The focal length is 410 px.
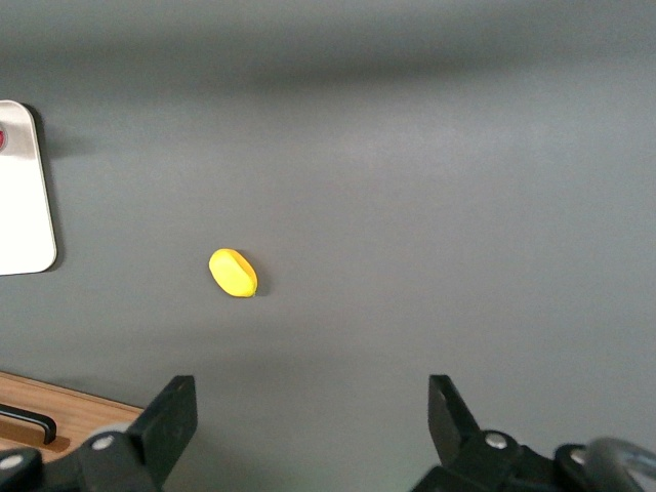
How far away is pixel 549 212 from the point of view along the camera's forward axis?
588mm

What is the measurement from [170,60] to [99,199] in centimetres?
22.5

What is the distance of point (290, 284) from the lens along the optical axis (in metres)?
0.614

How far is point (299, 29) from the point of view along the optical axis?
559mm

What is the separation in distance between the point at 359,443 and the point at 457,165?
0.461 meters

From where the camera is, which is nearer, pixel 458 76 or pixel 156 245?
pixel 458 76

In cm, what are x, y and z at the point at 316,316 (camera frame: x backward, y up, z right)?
(-62.1, -11.2, -2.8)

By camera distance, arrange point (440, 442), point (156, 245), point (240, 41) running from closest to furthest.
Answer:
point (440, 442) → point (240, 41) → point (156, 245)

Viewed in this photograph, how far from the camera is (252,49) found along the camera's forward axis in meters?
0.564

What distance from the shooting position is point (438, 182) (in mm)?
586

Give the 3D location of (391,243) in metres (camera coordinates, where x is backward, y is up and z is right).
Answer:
(-0.602, -0.001, 0.084)

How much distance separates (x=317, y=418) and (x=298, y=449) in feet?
0.206

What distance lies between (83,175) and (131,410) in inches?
14.64

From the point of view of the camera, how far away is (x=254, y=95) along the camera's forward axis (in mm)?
574

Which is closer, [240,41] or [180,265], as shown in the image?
[240,41]

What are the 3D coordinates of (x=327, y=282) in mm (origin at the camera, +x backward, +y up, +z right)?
(-613, -59, -10)

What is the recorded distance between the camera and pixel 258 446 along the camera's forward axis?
26.05 inches

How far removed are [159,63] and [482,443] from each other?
625mm

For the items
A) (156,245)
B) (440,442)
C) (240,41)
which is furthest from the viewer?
(156,245)

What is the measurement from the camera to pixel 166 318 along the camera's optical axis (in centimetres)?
62.7

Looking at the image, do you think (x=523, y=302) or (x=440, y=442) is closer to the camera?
(x=440, y=442)

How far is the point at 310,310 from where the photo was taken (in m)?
0.620

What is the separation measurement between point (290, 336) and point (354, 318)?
0.102 metres
